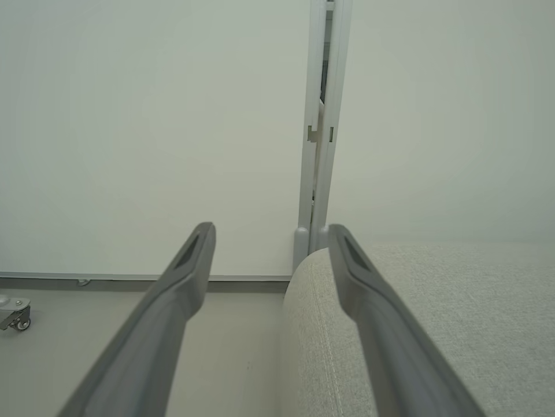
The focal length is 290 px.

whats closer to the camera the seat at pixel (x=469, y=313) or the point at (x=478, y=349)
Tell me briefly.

Should be the point at (x=478, y=349).

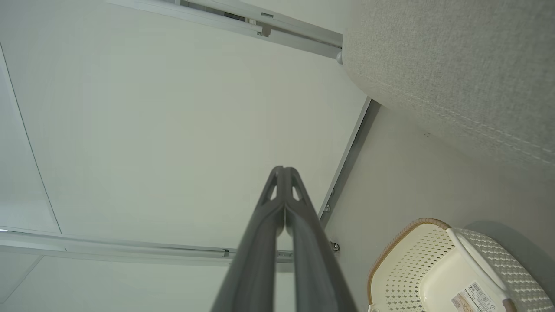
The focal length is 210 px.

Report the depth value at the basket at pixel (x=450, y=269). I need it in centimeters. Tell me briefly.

Around 46.3 cm.

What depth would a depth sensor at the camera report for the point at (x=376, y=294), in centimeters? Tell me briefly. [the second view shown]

I'd estimate 50.0 cm.

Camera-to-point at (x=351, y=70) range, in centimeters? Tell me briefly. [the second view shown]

It's roughly 40.3 cm from the lens.

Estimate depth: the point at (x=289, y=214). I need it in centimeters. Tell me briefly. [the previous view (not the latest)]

That's 74.6 cm.

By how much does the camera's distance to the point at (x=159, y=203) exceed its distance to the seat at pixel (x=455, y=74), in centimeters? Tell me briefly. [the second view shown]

About 72.5 cm.

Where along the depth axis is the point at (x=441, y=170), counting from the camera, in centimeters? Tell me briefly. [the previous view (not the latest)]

Maybe 71.2 cm.

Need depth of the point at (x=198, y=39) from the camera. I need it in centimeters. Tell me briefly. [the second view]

About 63.5 cm.

